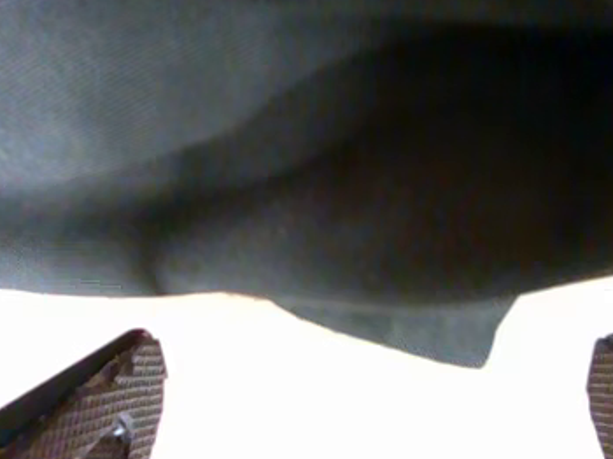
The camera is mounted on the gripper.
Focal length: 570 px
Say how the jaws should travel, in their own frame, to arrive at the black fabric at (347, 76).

5 millimetres to the left, 41 millimetres up and 28 millimetres forward.

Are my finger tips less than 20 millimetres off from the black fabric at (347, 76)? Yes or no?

No.

